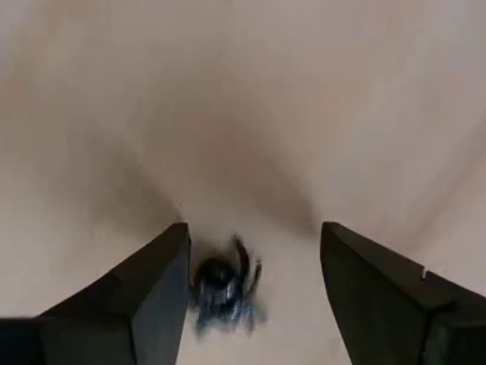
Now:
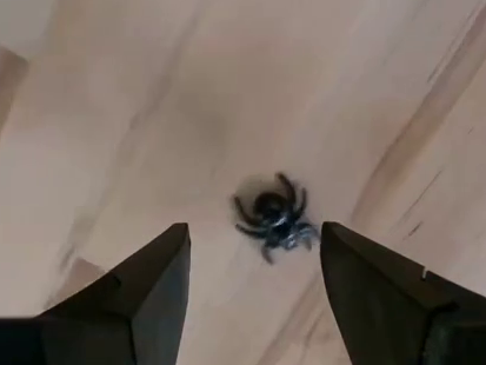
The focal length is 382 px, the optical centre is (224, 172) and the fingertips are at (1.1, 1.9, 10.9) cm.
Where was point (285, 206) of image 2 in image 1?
[234, 279]
